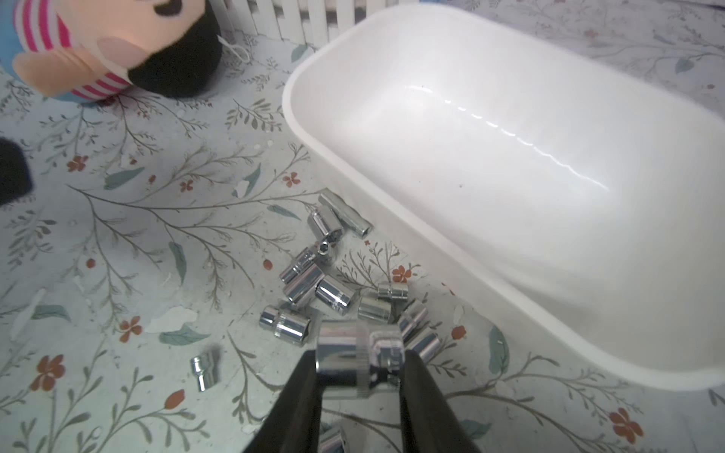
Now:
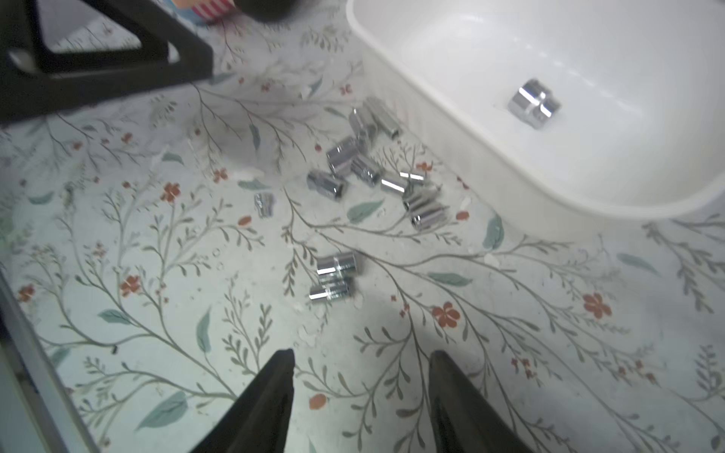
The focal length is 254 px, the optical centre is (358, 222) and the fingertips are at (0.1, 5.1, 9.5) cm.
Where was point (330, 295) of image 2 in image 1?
out of view
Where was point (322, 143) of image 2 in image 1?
[272, 257]
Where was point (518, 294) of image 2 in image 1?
[544, 431]
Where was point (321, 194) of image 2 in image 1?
[281, 335]
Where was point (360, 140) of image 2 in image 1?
[322, 255]
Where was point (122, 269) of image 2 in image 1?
out of view
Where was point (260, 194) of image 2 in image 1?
[197, 349]
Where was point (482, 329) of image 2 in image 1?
out of view
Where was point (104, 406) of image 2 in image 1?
out of view
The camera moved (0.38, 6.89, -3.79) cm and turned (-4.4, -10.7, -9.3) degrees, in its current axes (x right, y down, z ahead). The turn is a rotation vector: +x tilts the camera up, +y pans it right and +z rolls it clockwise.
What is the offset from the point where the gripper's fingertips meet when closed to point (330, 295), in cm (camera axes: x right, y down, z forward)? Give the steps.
Same point in image 1: out of view, so can't triangulate
Depth: about 17.5 cm
Right of the camera: about -1.9 cm
Down from the camera: about 4.7 cm
From the fingertips = (right, down, depth) - fingertips = (-1.9, 4.7, 17.5) - (0.1, 5.1, 9.5) = (-2.0, -0.4, 8.0) cm
Between the fingers? no
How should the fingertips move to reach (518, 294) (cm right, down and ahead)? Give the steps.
Same point in image 1: (544, 431)
Lens distortion: small
Corrected for the turn = (544, 431) rotated by (4.4, 10.7, 9.3) degrees = (571, 462)
Disparity in y = 462 - 294 = 168 px
Pixels from centre = 462 - 222 = 240 px
Depth = (focal length * move down - pixels from centre * move ahead) / disparity = (254 * 6.89 - 240 * (-3.79)) / 168 = (1750.06 - (-909.6)) / 168 = 2659.66 / 168 = 15.8 cm
Right of the camera: about 10.0 cm
Down from the camera: about 4.2 cm
From the fingertips = (right, down, depth) - fingertips = (10.0, 4.2, 15.8) - (0.1, 5.1, 9.5) = (9.9, -0.9, 6.3) cm
Between the fingers? no
